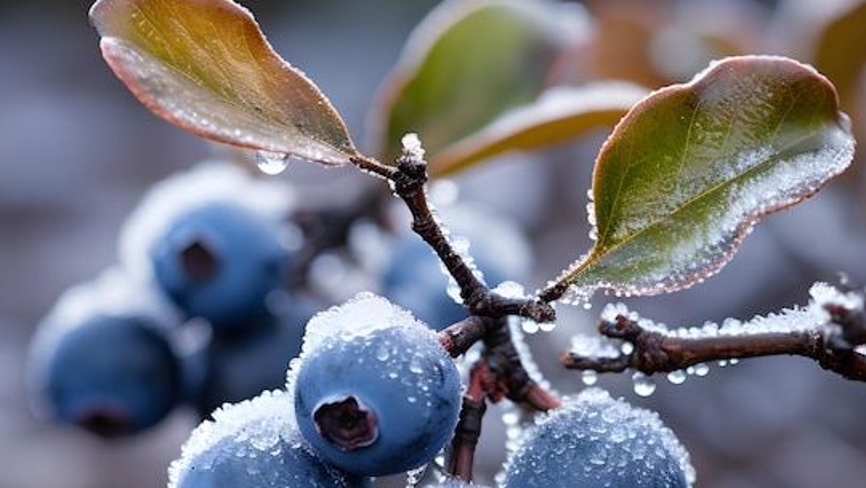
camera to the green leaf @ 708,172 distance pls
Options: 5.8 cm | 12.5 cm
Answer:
12.5 cm
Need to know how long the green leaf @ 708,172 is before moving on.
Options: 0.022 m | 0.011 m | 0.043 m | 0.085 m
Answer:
0.022 m
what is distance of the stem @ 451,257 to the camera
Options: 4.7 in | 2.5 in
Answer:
4.7 in
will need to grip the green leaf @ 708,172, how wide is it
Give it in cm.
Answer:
1.1 cm
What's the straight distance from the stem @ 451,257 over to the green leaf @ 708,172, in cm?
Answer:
1.9 cm
